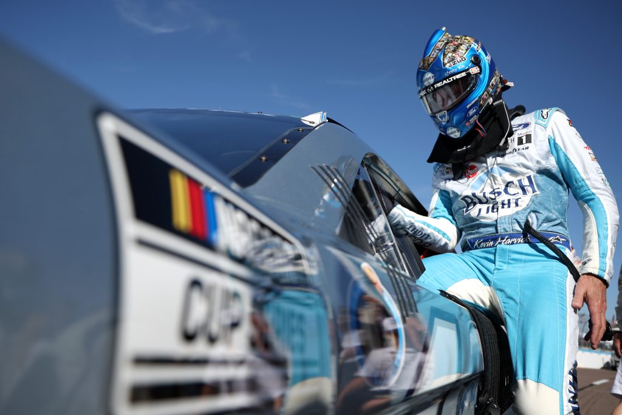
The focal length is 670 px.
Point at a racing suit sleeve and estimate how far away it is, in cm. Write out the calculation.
Position in the image: (587, 195)
Edge pixels: (561, 110), (608, 284)
Apparent size = √((608 − 561)² + (284 − 110)²) = 180 px
Physical size ≈ 47.5 cm
Distance from the camera = focal length × physical size ÷ apparent size = 670 × 47.5 ÷ 180 = 176.8 cm
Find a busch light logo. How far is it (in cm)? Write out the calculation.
Position in the image: (498, 194)
Edge pixels: (462, 202), (537, 186)
Apparent size = √((537 − 462)² + (202 − 186)²) = 77 px
Physical size ≈ 21.4 cm
Distance from the camera = focal length × physical size ÷ apparent size = 670 × 21.4 ÷ 77 = 186.2 cm
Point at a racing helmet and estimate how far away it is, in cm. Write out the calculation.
Position in the image: (457, 82)
Edge pixels: (454, 36), (458, 137)
Apparent size = √((458 − 454)² + (137 − 36)²) = 101 px
Physical size ≈ 29.5 cm
Distance from the camera = focal length × physical size ÷ apparent size = 670 × 29.5 ÷ 101 = 195.7 cm
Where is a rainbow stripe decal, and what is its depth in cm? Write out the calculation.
Position in the image: (191, 207)
Edge pixels: (173, 169), (211, 244)
Apparent size = √((211 − 173)² + (244 − 169)²) = 84 px
Physical size ≈ 10.7 cm
Distance from the camera = focal length × physical size ÷ apparent size = 670 × 10.7 ÷ 84 = 85.3 cm
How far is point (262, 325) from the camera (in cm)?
86.7
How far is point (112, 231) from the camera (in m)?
0.78
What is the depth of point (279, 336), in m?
0.88
